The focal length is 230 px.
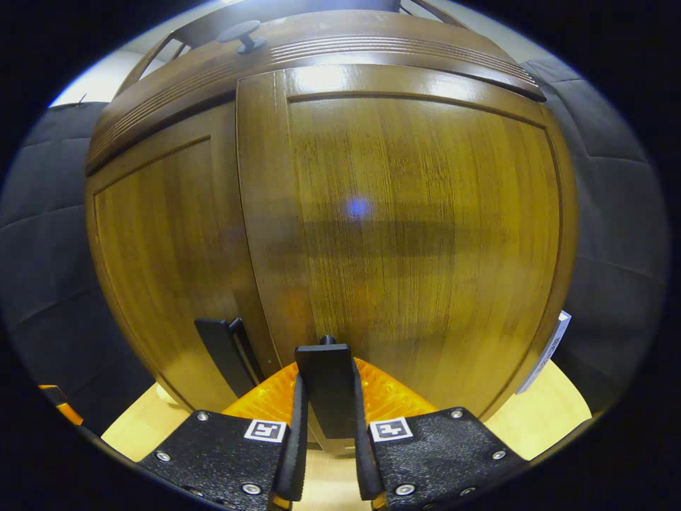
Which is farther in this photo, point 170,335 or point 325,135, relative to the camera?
point 170,335

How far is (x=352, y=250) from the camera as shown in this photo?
12.2cm

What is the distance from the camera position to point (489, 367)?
0.516 ft

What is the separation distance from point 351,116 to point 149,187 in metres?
0.146

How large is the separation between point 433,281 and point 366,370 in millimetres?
71

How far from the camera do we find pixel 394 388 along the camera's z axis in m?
0.087

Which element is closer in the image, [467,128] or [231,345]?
[467,128]

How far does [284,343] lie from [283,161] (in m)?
0.126

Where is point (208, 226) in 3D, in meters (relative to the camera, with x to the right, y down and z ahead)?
(-0.080, -0.021, 0.120)

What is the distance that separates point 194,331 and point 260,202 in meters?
0.133

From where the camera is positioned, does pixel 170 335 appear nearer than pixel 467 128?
No

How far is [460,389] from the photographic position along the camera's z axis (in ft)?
0.549

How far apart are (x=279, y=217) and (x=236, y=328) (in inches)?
3.56

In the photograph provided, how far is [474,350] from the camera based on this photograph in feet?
0.486

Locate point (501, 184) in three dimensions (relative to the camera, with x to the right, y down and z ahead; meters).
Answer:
(0.100, -0.050, 0.108)

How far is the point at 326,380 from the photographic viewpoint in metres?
0.104

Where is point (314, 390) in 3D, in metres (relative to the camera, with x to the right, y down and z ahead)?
(-0.013, 0.084, 0.104)

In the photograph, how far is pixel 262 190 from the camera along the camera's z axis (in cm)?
11.0

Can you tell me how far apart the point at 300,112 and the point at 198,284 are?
139mm

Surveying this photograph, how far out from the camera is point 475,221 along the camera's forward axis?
11.6 cm

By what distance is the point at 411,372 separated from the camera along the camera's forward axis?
0.155 meters
